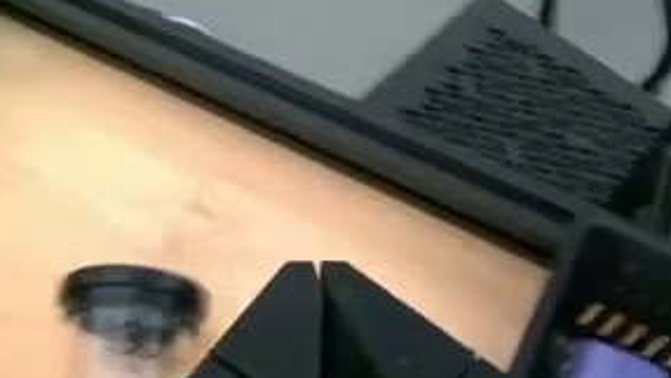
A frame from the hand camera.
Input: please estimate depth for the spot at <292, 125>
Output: The spot at <292, 125> appears at a camera distance of 0.283 meters.
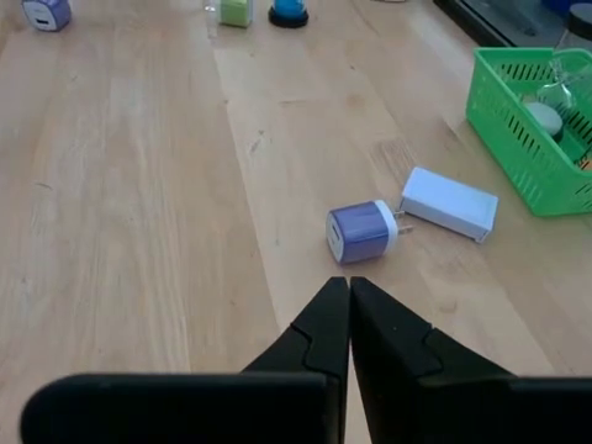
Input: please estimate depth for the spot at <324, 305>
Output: The spot at <324, 305> appears at a camera distance of 0.084 meters.
